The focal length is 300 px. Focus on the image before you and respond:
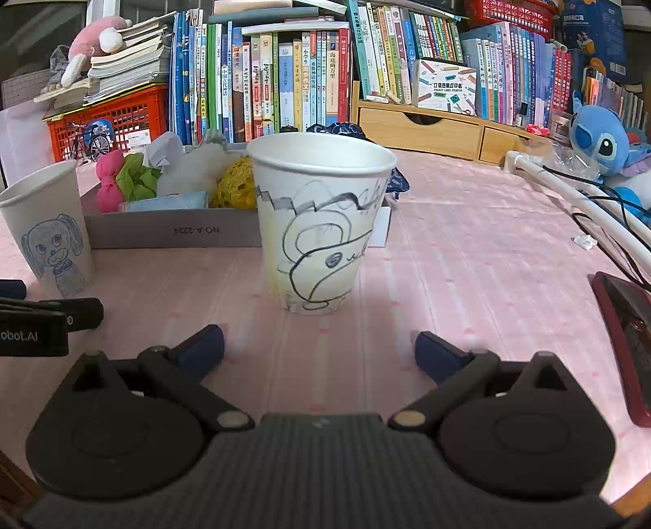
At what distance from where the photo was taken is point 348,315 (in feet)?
0.567

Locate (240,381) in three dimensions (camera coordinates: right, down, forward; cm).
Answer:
(-3.9, 5.8, 13.2)

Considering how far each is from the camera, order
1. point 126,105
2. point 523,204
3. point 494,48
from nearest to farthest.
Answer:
1. point 523,204
2. point 494,48
3. point 126,105

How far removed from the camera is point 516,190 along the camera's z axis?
376 mm

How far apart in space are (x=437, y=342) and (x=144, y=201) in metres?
0.237

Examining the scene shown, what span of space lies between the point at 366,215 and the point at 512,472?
0.121 meters

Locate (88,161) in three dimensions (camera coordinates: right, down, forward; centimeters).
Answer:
(-51.5, -21.5, 49.8)

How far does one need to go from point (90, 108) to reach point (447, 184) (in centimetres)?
70.5

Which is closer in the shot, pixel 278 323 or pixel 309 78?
pixel 278 323

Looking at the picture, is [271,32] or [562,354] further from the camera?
[271,32]

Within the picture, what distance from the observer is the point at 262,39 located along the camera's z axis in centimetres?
45.2

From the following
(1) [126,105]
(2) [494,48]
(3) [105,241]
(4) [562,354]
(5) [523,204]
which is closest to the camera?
(4) [562,354]

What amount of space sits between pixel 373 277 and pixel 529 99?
1.931 feet

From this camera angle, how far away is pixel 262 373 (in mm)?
137

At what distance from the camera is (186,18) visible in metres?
0.388

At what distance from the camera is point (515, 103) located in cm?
45.8

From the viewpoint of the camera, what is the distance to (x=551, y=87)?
0.430 metres

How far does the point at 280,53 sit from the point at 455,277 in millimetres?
522

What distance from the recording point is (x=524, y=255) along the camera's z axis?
233mm

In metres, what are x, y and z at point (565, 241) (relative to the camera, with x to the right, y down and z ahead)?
(0.274, -0.019, 0.259)

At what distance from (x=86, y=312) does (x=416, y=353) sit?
186mm

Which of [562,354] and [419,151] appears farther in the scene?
[419,151]

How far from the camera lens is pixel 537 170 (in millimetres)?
381
